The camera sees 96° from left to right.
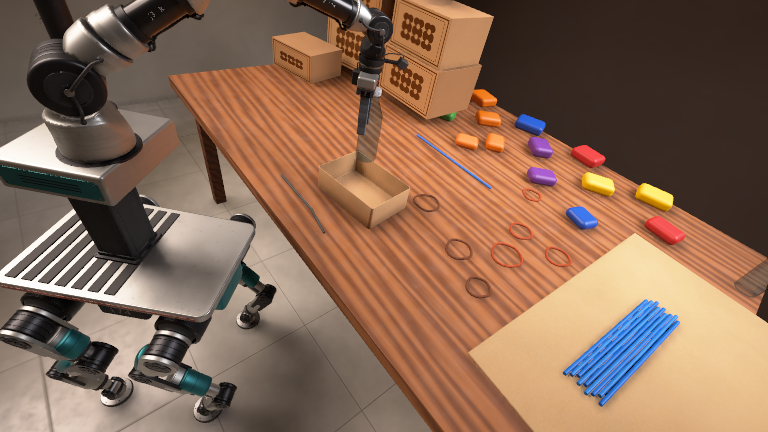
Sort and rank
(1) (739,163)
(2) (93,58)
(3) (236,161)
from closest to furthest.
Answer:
(2) (93,58) → (3) (236,161) → (1) (739,163)

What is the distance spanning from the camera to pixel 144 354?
0.875 m

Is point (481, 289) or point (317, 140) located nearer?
point (481, 289)

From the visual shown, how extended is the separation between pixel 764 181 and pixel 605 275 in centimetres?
143.8

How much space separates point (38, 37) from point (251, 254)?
2014 millimetres

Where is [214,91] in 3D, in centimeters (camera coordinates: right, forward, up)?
(-77.1, 158.7, 56.7)

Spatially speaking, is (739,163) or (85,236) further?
(739,163)

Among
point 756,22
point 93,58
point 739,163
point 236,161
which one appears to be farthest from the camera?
point 739,163

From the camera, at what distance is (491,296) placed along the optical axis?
3.213 feet

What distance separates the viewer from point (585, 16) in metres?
2.113

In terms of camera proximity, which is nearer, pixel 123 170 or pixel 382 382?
pixel 123 170

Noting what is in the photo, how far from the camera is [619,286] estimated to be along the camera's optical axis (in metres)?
1.075

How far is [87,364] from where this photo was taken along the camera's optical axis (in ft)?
3.217

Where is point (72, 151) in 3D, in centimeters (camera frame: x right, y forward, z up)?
(-63.1, 70.7, 13.1)

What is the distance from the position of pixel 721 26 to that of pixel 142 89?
3.679 m

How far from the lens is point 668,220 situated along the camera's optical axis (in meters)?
1.399

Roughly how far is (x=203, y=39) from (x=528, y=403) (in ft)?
10.611

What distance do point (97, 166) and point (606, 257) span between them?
143.1cm

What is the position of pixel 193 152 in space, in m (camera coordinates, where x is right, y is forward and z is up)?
(-1.326, 2.426, 0.442)

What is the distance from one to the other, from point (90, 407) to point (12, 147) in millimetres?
1029

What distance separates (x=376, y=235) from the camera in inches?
42.62

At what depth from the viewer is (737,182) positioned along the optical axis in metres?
1.842

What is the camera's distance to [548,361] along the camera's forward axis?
85.1 centimetres
